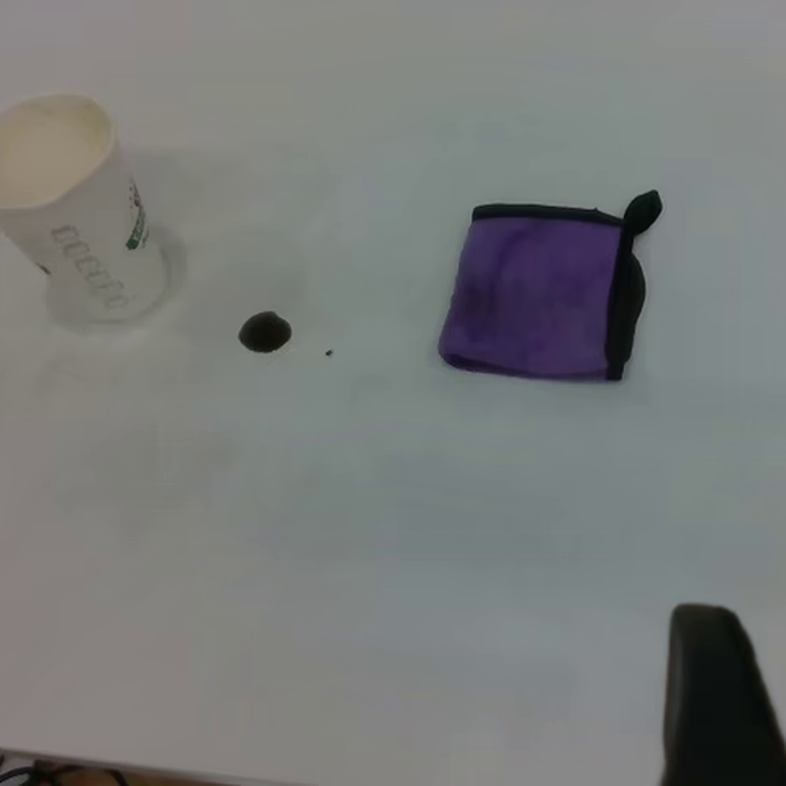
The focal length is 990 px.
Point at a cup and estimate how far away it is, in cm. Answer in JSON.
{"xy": [71, 207], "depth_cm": 52.4}
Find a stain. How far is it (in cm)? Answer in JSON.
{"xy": [267, 331], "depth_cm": 60.6}
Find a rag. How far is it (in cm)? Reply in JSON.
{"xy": [544, 290], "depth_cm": 59.5}
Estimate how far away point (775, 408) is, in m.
0.55
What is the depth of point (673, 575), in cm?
50.2
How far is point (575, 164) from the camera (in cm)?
65.9
